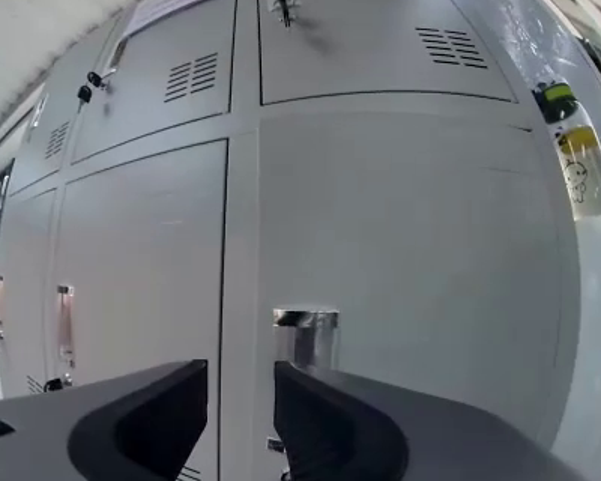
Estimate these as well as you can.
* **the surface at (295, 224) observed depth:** 17.1cm.
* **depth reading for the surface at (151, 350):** 16.3cm.
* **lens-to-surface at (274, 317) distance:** 16.1cm.
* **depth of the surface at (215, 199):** 18.1cm.
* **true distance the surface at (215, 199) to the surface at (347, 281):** 12.4cm.
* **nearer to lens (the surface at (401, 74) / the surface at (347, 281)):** The surface at (347, 281).
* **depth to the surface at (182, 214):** 18.2cm.
